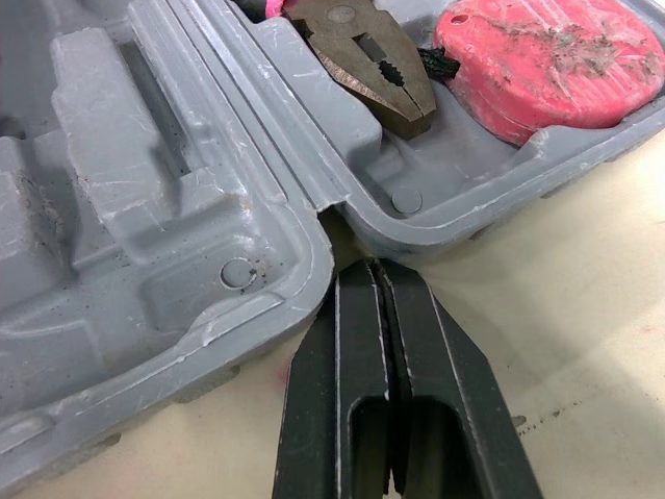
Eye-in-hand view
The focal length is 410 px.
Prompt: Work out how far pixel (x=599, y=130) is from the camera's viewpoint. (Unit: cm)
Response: 10.0

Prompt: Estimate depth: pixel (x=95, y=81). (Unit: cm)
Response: 10.6

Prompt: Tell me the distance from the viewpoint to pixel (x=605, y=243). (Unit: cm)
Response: 10.4

